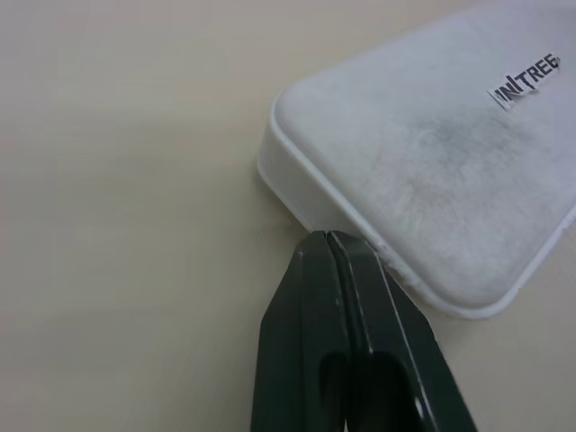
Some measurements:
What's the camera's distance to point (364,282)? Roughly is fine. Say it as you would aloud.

sixty-five millimetres

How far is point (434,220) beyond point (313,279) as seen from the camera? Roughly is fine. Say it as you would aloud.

twenty-six millimetres

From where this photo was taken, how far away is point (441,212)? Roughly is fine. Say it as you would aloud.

ninety-five millimetres

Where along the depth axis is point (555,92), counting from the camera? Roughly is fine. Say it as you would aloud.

one hundred thirty-three millimetres

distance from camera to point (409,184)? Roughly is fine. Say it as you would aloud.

ninety-seven millimetres

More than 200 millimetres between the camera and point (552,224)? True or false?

false

